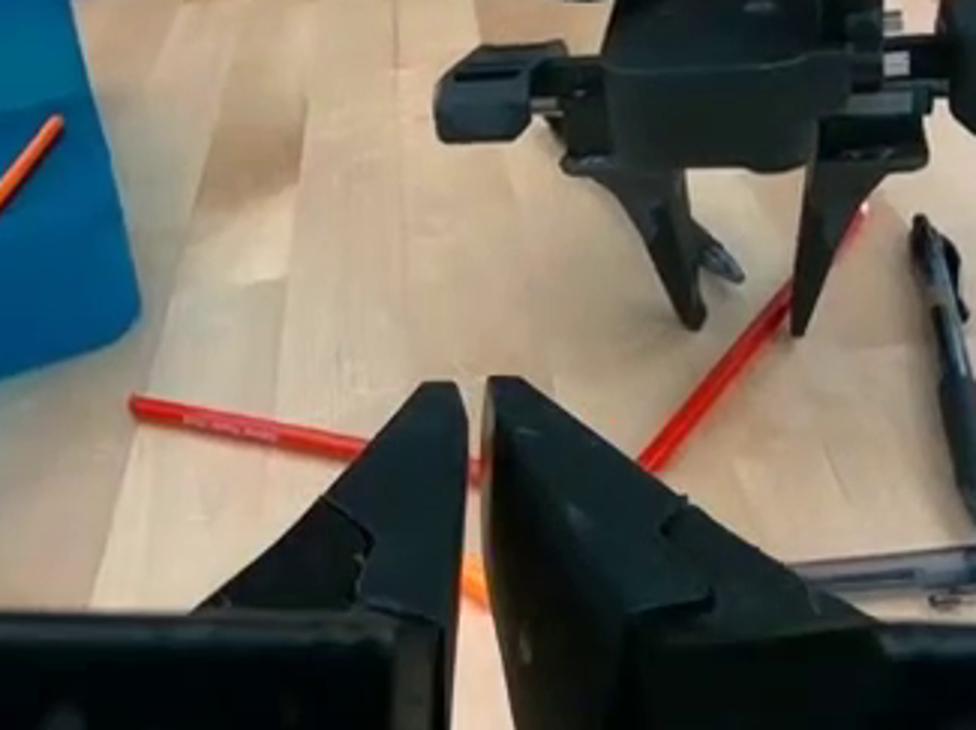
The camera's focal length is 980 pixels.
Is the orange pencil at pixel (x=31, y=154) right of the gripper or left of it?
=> left
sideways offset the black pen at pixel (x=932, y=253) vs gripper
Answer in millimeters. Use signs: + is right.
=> 178
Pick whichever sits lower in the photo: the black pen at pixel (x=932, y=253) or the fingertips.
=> the fingertips
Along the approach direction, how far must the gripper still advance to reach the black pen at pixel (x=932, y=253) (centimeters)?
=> 21.7
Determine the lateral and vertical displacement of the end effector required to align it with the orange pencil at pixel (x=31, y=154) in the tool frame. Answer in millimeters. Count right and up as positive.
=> [-185, -62]
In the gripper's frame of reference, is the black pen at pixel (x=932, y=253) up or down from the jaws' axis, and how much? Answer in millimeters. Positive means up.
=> -58
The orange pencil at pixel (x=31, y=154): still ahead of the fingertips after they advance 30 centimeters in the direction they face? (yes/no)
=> yes
